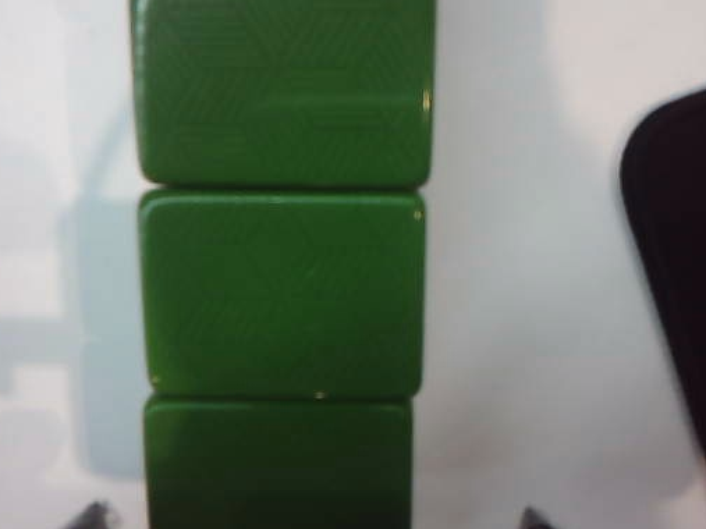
Q1. Which is nearest the camera out of the surface at 404,375 and the surface at 609,71?
A1. the surface at 404,375

Q2. From the camera's point of view, which is nearer: the surface at 554,53 or the surface at 428,71?
A2. the surface at 428,71

Q3. How far is the surface at 520,461 away from the surface at 554,114? Answer in centimetres.
A3. approximately 7.9 cm

Q4. Estimate the real-world distance between the surface at 404,375 and the surface at 428,71. Answer in centimetres.
A4. approximately 4.5 cm

Q5. distance from camera to the surface at 554,114? Answer in centimetres.
A5. approximately 13.4 cm

Q6. How far would I have to move to get from the surface at 57,334 to the surface at 609,71 in a straight line? Answer in centimetres.
A6. approximately 13.5 cm

